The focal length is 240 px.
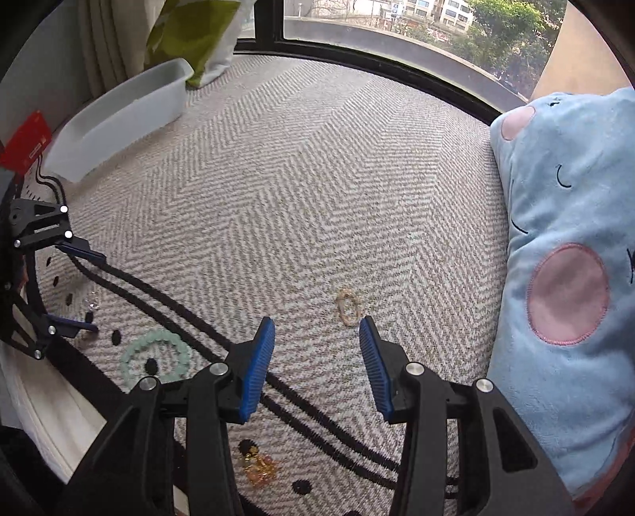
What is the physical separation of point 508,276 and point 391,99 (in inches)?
12.99

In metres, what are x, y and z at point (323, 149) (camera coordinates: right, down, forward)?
(0.010, -0.126, 0.248)

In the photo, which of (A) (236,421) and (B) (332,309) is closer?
(A) (236,421)

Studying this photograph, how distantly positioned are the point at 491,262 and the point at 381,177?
0.473 ft

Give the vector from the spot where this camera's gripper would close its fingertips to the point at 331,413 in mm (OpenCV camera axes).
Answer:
(10, 64, 12)

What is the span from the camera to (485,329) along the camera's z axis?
169mm

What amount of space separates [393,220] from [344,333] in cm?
11.1

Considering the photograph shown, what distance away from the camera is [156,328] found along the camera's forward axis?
0.157 meters

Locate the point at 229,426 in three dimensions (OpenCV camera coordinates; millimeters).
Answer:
(-58, 111, 132)

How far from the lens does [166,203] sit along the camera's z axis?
0.209 meters

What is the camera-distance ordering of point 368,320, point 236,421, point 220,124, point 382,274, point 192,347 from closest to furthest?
point 236,421
point 368,320
point 192,347
point 382,274
point 220,124

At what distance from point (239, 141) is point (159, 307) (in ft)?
0.660

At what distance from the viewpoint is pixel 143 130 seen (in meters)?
0.253

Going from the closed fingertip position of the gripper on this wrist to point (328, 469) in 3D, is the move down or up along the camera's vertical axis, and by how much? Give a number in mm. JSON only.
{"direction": "down", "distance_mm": 104}

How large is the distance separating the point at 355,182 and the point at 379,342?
17.5 cm

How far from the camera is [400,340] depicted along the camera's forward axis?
16.5 centimetres

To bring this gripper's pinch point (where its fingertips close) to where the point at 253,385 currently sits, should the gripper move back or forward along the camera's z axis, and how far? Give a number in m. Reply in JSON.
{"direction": "back", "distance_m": 0.052}

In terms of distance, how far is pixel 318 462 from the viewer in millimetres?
124

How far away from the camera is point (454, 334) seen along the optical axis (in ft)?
0.548

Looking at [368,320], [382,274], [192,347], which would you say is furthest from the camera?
[382,274]

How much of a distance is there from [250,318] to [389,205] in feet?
0.520

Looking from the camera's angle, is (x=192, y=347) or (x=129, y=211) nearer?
(x=192, y=347)

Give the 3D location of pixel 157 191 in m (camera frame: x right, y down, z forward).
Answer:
(-0.170, -0.078, 0.215)

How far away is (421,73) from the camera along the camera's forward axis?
0.356 metres

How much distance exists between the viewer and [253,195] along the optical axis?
0.215 meters

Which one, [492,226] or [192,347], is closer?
[192,347]

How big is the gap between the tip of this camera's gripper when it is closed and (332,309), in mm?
46
